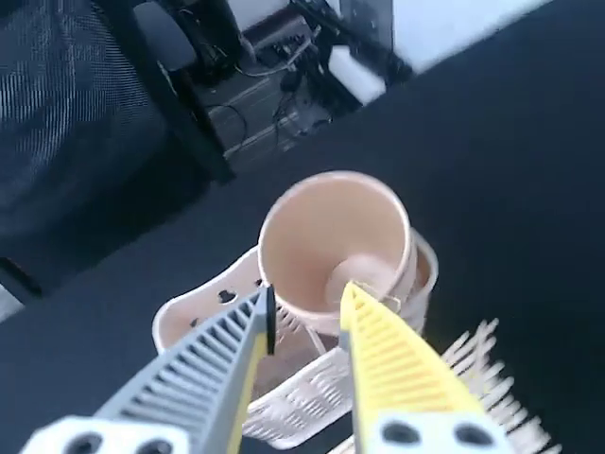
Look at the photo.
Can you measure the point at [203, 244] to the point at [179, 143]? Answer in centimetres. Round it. ~32 cm
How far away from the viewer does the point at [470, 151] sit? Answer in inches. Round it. ~17 in
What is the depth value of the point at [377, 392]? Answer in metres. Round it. ~0.09 m
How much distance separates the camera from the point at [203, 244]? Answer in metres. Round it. ~0.45 m
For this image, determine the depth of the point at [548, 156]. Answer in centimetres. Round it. ~40 cm
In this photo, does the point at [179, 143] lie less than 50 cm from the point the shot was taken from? nope
